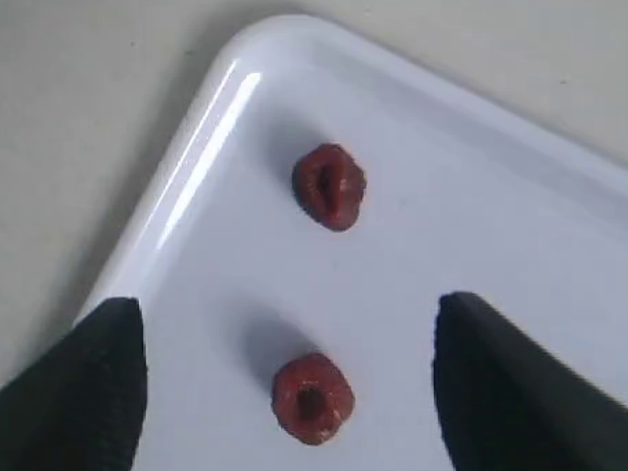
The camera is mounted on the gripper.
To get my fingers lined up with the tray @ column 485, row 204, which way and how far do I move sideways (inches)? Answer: right by 2.5
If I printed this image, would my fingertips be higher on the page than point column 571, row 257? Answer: no
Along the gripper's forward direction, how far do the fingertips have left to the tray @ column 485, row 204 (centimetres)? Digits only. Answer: 9.8
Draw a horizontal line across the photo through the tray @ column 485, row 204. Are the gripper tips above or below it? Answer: below
